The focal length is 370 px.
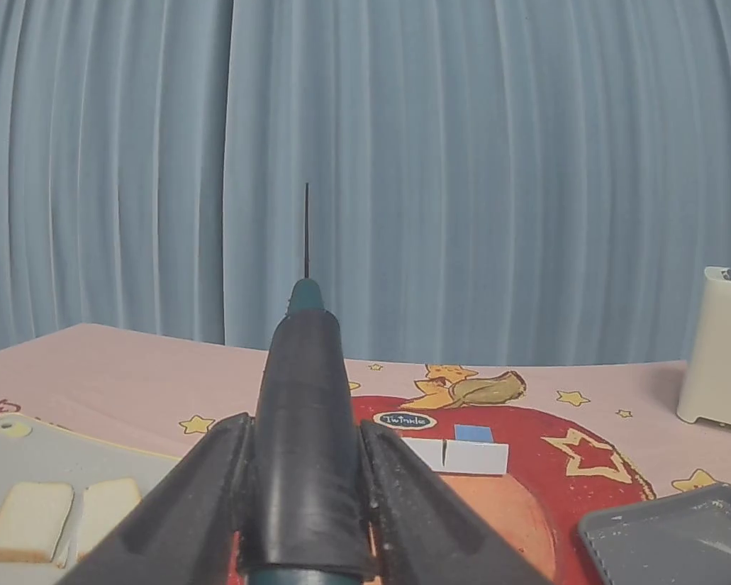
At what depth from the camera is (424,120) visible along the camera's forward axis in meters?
0.92

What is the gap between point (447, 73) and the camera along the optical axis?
2.883 feet

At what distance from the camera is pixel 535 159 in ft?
2.94

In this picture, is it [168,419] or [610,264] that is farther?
[610,264]

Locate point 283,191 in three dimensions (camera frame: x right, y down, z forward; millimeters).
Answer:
(-233, -286, 1004)

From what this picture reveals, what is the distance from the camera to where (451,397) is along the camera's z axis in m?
0.45

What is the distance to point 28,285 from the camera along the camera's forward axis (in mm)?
1222

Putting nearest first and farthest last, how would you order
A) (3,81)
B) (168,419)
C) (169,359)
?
(168,419), (169,359), (3,81)

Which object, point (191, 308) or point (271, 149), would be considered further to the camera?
point (191, 308)

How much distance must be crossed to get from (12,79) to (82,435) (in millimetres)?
1853

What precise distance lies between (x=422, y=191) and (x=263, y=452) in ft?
3.11

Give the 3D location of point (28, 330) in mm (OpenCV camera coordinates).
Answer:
(-1516, 238, 1268)

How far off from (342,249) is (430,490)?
99.6 centimetres

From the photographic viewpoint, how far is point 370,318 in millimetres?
1042

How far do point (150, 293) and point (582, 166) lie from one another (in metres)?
1.39

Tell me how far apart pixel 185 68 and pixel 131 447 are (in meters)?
1.14

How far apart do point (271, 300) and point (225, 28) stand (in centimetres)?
87.8

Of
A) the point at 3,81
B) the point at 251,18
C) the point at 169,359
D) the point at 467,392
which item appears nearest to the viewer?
the point at 467,392

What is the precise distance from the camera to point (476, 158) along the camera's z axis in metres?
0.92

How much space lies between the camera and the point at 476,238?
96.3 cm

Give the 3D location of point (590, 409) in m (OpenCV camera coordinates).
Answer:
(0.265, 0.142, 0.403)

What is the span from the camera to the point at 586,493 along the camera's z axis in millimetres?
274

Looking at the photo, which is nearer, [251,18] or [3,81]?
[251,18]
